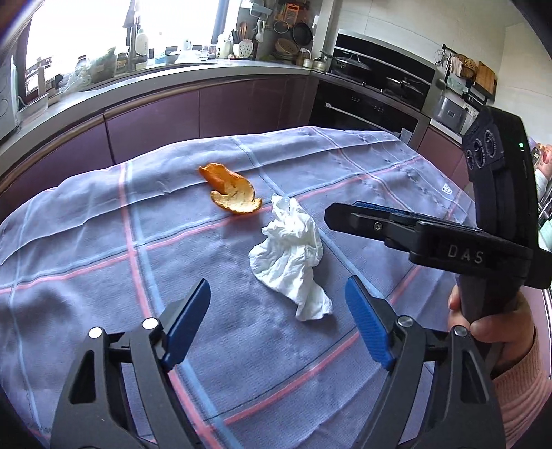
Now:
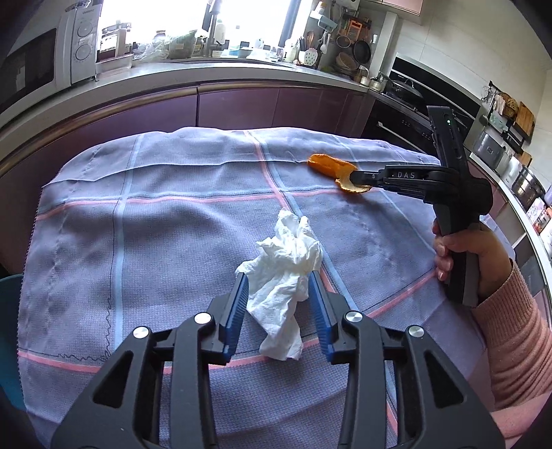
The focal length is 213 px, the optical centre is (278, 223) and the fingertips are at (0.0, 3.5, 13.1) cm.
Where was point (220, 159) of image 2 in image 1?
[84, 215]
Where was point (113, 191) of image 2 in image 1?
[10, 276]
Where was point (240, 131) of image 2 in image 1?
[119, 165]
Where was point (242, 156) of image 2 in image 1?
[103, 206]
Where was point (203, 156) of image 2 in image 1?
[70, 217]
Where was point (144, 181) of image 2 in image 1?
[27, 262]
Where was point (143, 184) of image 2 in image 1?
[25, 266]
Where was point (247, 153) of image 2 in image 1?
[109, 200]
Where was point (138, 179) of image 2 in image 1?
[24, 260]
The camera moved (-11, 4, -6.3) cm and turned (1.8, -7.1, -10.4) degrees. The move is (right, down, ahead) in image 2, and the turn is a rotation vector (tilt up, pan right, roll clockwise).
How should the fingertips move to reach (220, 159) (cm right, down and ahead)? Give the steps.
In image 1: (84, 215)
Lens distortion: too large to triangulate
Estimated depth ≈ 24.1 cm
Right of the camera ≈ -6.9 cm
Down from the camera ≈ -7.7 cm
Offset = (right, down, depth) - fingertips = (-6.9, -7.7, 24.1) - (0.0, 3.5, 13.1) = (-6.9, -11.2, 11.0) cm
Would the fingertips close on that exact spot? no
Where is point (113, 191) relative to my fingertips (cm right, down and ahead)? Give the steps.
In image 1: (10, 276)
Lens distortion: too large to triangulate
Estimated depth ≈ 16.5 cm
Right of the camera ≈ -16.7 cm
Down from the camera ≈ -3.2 cm
Offset = (right, down, depth) - fingertips = (-16.7, -3.2, 16.5) - (0.0, 3.5, 13.1) = (-16.7, -6.7, 3.4) cm
Would the fingertips close on that exact spot? no
